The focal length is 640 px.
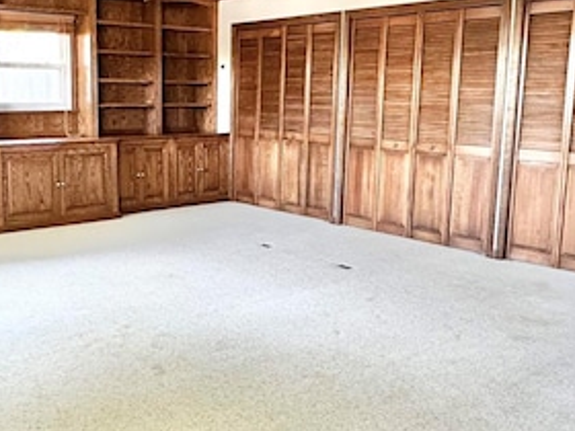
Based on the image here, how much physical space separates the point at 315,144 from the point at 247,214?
1.11 meters

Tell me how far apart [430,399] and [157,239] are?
11.5 ft

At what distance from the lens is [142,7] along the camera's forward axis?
747 cm

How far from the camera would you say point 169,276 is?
481 cm

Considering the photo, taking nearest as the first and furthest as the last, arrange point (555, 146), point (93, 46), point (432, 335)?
1. point (432, 335)
2. point (555, 146)
3. point (93, 46)

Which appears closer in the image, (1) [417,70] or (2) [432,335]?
(2) [432,335]

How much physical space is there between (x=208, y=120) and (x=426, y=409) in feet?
19.7

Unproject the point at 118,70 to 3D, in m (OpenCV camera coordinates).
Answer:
(-2.07, -1.75, 7.43)

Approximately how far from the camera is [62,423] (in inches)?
104

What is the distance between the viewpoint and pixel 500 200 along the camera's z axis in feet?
19.0

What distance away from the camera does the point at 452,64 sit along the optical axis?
593 centimetres

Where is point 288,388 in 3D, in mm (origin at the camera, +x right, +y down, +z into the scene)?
(-13, 824, 3104)

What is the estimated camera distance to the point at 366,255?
5680 mm

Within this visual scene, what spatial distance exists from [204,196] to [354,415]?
212 inches

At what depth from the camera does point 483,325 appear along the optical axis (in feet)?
13.5

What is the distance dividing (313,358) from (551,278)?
2.62 m

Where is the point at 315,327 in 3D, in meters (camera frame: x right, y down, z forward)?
(0.14, 0.67, 3.91)

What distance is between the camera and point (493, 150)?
18.9 feet

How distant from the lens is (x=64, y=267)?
4906 mm

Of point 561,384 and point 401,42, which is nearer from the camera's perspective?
point 561,384

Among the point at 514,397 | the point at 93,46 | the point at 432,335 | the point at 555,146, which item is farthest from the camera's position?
the point at 93,46

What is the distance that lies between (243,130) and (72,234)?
2744 mm

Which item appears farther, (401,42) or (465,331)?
(401,42)
